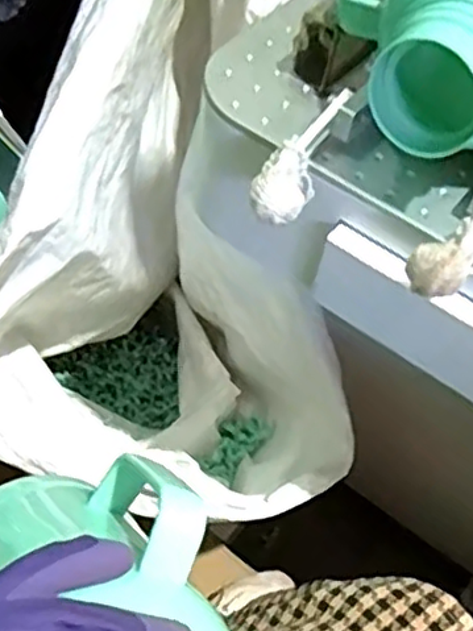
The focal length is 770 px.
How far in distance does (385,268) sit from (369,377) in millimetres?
488

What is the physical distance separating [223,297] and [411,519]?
1.252ft

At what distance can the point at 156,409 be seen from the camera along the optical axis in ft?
3.633

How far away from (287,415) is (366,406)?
118 millimetres

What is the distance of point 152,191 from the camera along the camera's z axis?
1.066 m

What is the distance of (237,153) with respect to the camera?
55.3cm

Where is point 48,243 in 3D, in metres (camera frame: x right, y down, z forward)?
(-0.192, -0.073, 0.789)

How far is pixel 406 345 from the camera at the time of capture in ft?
1.774

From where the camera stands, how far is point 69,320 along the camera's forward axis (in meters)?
0.996

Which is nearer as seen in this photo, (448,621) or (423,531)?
(448,621)

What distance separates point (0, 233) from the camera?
75.5 cm

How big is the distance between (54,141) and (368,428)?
1.735 ft

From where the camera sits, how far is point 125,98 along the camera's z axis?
2.761 feet

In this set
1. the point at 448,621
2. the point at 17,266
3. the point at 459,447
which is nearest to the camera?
the point at 448,621

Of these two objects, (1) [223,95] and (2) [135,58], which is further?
(2) [135,58]

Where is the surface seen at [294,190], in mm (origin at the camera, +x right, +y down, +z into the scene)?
(35, -76, 488)

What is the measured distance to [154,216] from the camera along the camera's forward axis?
1.090 m

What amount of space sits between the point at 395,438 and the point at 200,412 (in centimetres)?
25.6

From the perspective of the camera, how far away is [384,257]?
524mm

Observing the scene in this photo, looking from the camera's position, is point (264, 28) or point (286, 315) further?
point (286, 315)

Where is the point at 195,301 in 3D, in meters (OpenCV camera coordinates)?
(-0.054, -0.017, 1.008)

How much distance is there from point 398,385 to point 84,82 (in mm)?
518

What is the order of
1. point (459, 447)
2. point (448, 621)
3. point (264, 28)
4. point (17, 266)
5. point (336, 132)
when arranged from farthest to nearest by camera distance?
point (459, 447), point (17, 266), point (264, 28), point (336, 132), point (448, 621)
